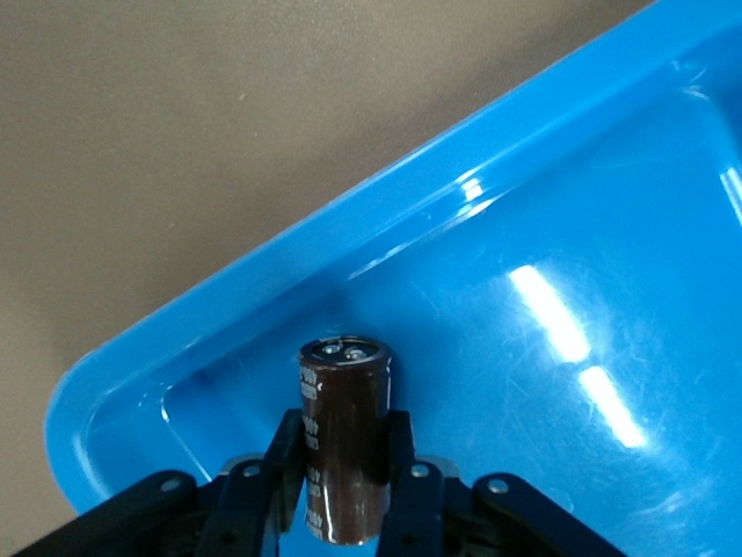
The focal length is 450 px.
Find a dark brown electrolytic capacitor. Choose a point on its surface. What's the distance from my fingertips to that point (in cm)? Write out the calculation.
Where the fingertips would meet: pixel (346, 453), depth ~ 16.4 cm
Dark brown electrolytic capacitor: pixel (343, 371), depth ~ 13.2 cm
Ahead = object depth - fingertip depth = 13.2 - 16.4 = -3.2 cm
Right of the fingertips ~ 0.1 cm
Down from the fingertips ~ -3.6 cm
Total distance = sqrt(ahead**2 + right**2 + down**2) = sqrt((-3.2)**2 + 0.1**2 + (-3.6)**2) = 4.8 cm
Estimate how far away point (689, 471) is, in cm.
16.2
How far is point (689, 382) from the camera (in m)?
0.155
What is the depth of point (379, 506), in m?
0.144
